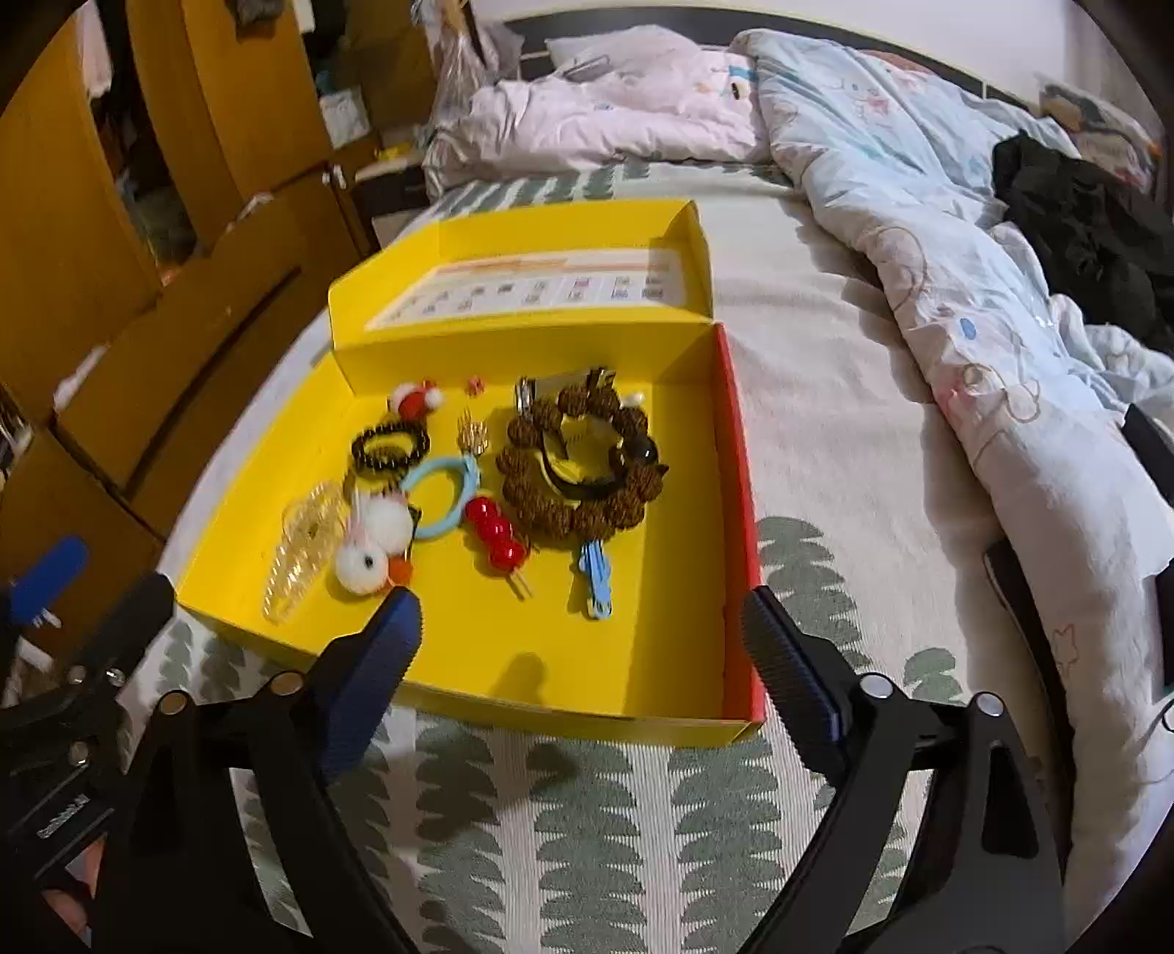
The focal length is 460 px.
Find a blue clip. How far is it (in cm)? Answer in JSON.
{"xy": [595, 577], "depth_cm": 21.4}
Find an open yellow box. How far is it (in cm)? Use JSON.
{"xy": [660, 683], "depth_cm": 18.7}
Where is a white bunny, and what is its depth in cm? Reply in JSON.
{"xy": [370, 544], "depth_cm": 21.1}
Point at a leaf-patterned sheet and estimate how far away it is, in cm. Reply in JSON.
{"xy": [587, 822], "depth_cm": 15.7}
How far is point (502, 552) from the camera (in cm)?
22.9
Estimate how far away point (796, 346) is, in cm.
33.8
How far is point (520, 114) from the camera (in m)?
0.655
